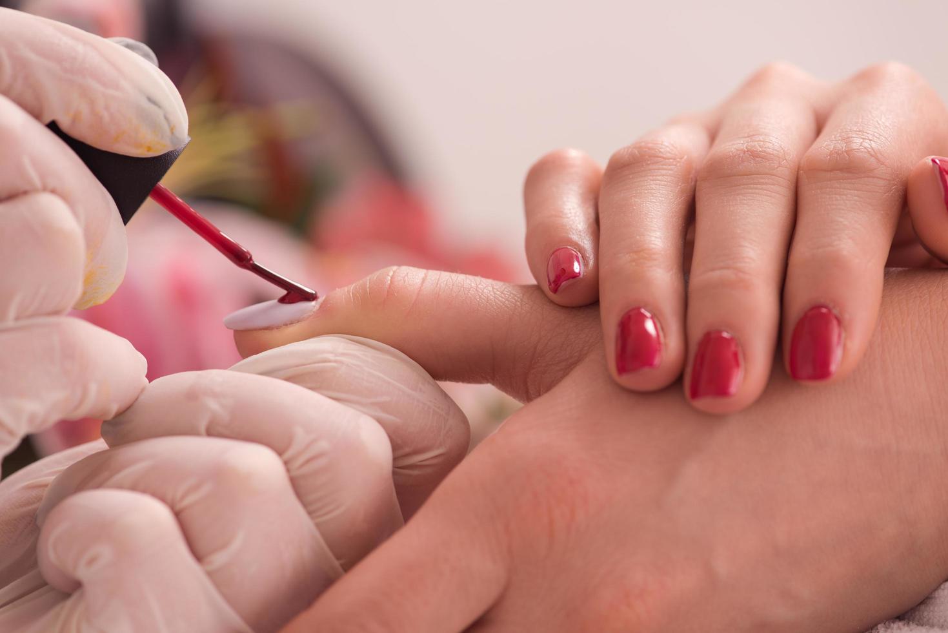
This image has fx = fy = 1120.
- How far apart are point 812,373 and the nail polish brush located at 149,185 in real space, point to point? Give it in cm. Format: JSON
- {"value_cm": 9.9}
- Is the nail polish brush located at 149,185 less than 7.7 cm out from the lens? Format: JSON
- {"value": false}
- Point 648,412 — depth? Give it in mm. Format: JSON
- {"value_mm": 165}
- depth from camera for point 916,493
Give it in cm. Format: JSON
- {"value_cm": 16.0}
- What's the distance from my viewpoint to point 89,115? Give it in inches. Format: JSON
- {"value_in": 6.0}
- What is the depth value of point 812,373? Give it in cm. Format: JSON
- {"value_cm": 15.7}
